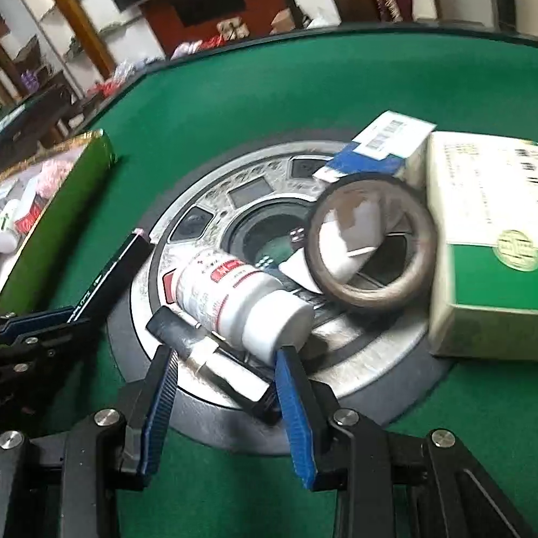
(1) Could you tell me whether the white pill bottle located at 240,302 would fit into a gap 2cm wide? (Y/N)
Solution: N
(2) Which lies at a shorter distance from the camera: the white pill bottle located at 240,302 or the marker located at 117,275? Reply in plain English.
Solution: That's the white pill bottle.
(3) If you measured the white pill bottle located at 240,302 with a tape, what would you get along its longest side? (Unit: centimeters) Reply in plain English.
Solution: Looks like 6.3cm.
